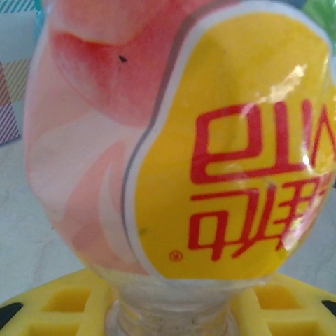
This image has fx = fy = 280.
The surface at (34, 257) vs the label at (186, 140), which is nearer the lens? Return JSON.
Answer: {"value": "label at (186, 140)"}
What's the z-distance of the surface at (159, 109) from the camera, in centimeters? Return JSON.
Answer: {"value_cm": 5.0}
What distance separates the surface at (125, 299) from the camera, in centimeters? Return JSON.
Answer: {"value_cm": 6.6}
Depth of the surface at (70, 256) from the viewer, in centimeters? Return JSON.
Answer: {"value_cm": 45.2}
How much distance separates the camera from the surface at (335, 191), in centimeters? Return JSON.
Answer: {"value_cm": 69.4}
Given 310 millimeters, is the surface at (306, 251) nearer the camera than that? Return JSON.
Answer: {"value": false}
